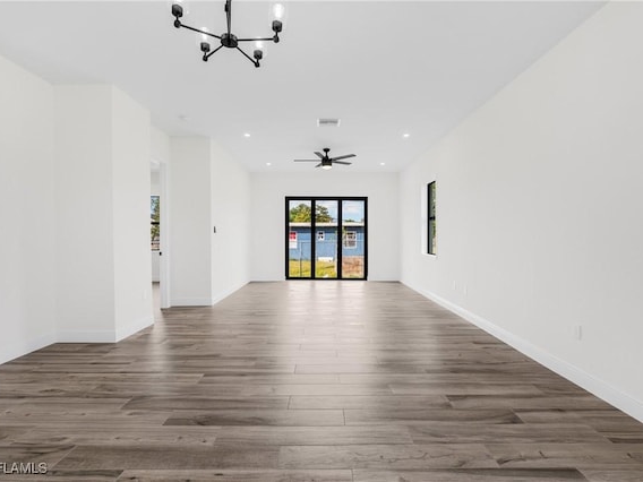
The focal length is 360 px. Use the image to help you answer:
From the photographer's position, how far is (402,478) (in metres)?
1.68

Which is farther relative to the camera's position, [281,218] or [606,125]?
[281,218]

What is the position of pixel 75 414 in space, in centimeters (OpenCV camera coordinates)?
(-155, 109, 233)

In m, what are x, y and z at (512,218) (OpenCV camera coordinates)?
(1.96, -0.23, 3.67)

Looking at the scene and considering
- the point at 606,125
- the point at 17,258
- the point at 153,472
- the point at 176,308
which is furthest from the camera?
the point at 176,308

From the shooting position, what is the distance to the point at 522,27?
9.03ft

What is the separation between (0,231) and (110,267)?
954 mm

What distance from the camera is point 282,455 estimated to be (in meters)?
1.87

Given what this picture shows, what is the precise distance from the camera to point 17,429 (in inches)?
85.1

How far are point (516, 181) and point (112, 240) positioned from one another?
14.0 ft

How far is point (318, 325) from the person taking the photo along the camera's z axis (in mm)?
4655

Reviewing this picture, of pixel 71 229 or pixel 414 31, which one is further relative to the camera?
pixel 71 229

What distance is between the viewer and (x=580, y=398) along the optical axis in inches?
96.6

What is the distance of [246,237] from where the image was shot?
28.9 feet

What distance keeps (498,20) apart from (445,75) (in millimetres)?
915

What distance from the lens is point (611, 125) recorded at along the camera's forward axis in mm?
2380

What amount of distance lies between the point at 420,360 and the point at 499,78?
2.91 metres

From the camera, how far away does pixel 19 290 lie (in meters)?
3.54

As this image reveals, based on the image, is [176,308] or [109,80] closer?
[109,80]

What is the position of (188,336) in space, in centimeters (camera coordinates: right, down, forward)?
(-151, 109, 418)

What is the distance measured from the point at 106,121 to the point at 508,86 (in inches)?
169

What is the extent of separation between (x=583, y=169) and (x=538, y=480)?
215 centimetres

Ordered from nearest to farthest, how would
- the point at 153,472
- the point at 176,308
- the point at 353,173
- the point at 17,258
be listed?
the point at 153,472 → the point at 17,258 → the point at 176,308 → the point at 353,173
